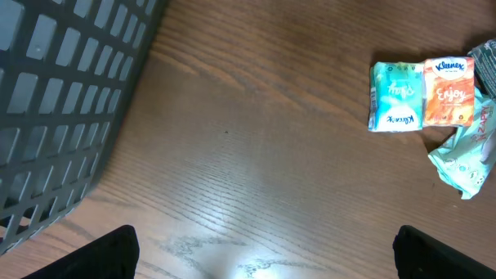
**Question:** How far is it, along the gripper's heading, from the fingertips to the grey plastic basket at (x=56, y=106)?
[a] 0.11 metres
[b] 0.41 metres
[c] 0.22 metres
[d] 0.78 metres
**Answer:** a

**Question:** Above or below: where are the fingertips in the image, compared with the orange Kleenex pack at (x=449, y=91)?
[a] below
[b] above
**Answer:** a

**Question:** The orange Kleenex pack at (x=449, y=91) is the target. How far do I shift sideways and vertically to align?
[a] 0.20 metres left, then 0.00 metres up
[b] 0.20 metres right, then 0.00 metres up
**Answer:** b

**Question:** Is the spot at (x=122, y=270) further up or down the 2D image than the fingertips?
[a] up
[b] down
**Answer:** b

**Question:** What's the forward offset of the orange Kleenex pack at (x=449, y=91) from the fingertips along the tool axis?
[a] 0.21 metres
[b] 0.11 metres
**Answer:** a

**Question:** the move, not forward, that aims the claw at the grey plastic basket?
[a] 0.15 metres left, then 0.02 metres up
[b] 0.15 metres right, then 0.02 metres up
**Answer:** a

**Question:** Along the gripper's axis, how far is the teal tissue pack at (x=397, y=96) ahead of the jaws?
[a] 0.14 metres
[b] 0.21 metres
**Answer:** b

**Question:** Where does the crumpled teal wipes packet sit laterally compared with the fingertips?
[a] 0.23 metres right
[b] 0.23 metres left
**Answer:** a

